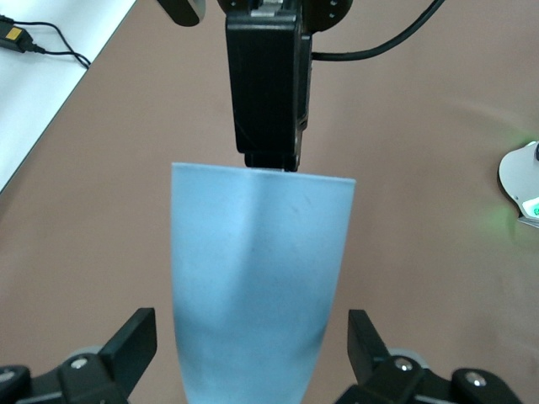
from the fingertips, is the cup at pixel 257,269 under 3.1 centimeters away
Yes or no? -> No.
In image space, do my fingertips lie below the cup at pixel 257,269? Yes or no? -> Yes.
